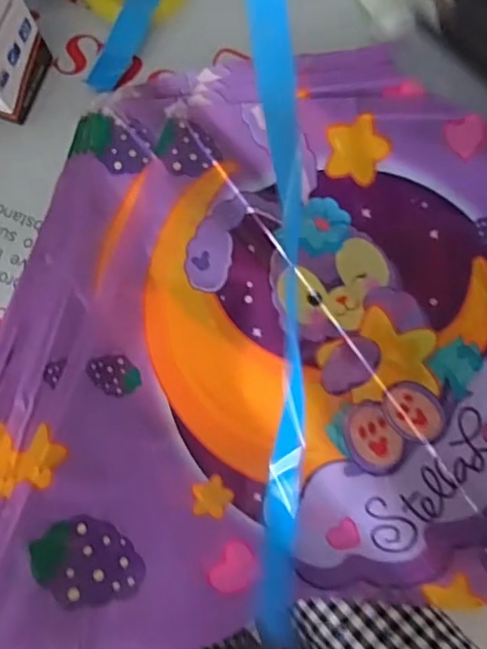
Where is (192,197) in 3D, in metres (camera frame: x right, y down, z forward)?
(-0.044, -0.113, 0.514)

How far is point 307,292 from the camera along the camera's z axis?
0.50 meters

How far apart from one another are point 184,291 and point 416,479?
26.5 centimetres

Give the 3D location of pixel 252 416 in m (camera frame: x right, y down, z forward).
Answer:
(0.009, 0.083, 0.499)

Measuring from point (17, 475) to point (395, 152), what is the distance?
43.8 cm

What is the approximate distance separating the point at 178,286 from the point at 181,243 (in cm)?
3.9

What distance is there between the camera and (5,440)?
486 mm

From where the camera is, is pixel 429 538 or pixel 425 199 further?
pixel 425 199

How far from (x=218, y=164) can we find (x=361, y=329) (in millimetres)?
199

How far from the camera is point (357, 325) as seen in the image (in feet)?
1.67

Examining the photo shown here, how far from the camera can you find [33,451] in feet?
1.58

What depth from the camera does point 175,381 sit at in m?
0.50

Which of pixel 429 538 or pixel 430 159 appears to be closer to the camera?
pixel 429 538

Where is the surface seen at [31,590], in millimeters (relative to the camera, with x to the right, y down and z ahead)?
(-174, 220, 470)

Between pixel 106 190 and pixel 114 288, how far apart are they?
0.09 meters

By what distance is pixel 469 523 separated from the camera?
472 mm

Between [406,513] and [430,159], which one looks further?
[430,159]

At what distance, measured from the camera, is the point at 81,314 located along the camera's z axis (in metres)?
0.50

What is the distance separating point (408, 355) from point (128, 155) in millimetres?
313

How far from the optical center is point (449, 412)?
1.635ft

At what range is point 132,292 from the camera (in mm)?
510
